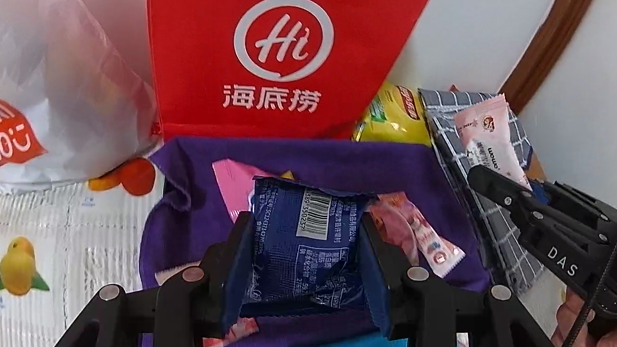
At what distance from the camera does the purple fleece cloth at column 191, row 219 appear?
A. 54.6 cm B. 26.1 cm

B

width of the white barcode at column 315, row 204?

1.2 cm

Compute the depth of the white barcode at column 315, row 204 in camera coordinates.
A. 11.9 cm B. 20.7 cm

A

